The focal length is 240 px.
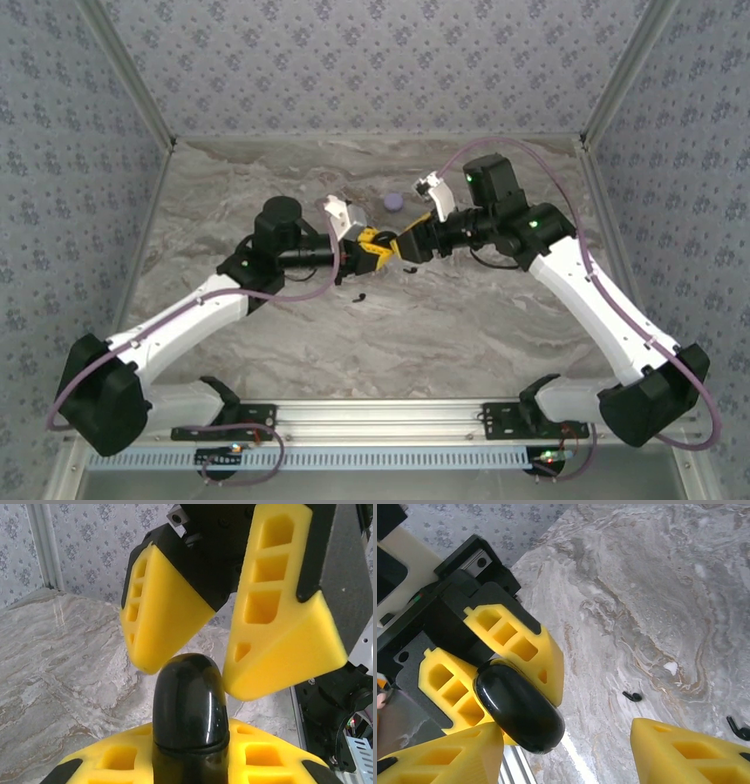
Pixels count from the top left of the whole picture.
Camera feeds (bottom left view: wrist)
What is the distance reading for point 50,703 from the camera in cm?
40.7

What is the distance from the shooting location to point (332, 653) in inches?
2.85

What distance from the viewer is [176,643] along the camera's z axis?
13.4 cm

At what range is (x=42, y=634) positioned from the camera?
547mm

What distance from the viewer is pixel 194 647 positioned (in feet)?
1.919

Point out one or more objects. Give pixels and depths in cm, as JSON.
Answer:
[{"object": "glossy black charging case", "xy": [190, 724], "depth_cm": 5.7}]

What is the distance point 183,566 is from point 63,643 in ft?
1.585

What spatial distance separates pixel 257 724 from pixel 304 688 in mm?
154

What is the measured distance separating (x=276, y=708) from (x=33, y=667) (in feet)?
1.579

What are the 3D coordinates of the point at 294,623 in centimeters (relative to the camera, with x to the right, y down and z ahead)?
(2.9, -0.5, 6.3)

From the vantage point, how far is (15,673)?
44.7cm

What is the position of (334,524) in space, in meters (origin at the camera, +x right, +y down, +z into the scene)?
(0.038, -0.030, 0.061)

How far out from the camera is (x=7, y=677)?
1.441ft

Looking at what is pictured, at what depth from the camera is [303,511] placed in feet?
0.219

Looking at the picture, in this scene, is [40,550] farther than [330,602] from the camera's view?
Yes

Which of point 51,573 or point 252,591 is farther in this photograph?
point 51,573

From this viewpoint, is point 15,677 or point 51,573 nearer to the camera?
point 15,677

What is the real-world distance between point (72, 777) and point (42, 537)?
2.687ft
